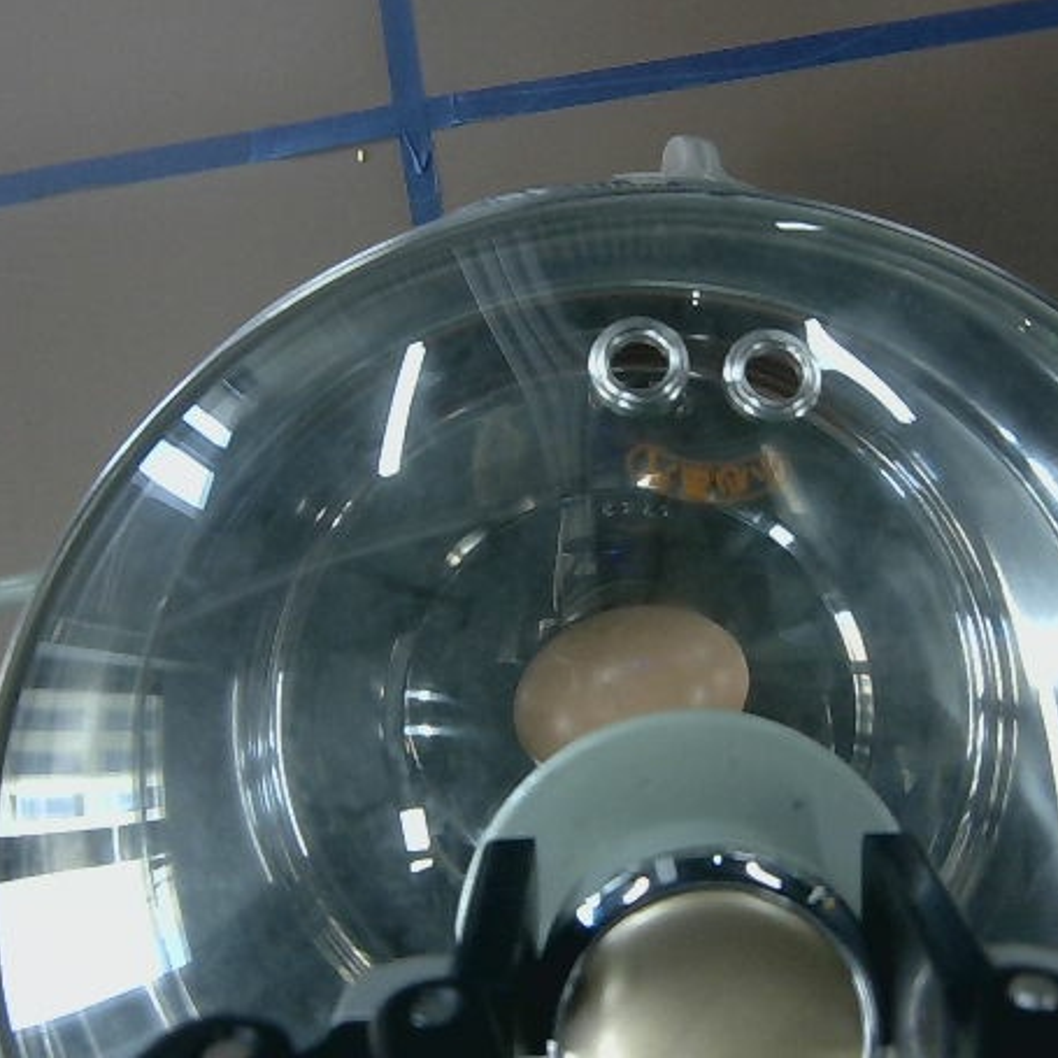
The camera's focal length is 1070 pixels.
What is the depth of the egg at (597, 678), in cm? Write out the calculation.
Real size ≈ 6.1 cm
Edge pixels: (516, 699), (739, 643)
Size in the image = √((739 − 516)² + (699 − 643)²) = 230 px
Depth = focal length × real size / size in the image = 1070 × 6.1 / 230 = 28.4 cm
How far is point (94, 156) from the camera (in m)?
0.330
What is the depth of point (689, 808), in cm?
14.6
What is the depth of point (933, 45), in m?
0.333
